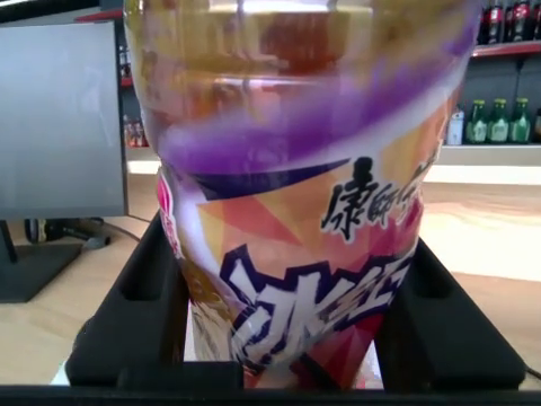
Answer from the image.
the camera and the bottle @ (299, 192) more than 3.3 cm apart?
Answer: Yep
What's the camera depth reading for the spot at pixel (256, 250)? A rough figure will do.
Answer: 7 cm
From this vantage point, how far off is the spot at pixel (528, 228)? A rough figure will do.
Answer: 49 cm
depth from camera for the spot at pixel (507, 77)
A rough figure will do.
Answer: 183 cm
is the spot at pixel (478, 353) closer than 3 cm to the camera
Answer: Nope
Can you estimate how far the bottle @ (299, 192) is from the spot at pixel (263, 288)? A rough figure will do.
Answer: 2 cm
Let me know the depth of the spot at pixel (495, 256). A rough figure will do.
Answer: 51 cm
In this picture, how far from the camera is the spot at pixel (263, 288)? A rough figure will do.
Answer: 7 cm
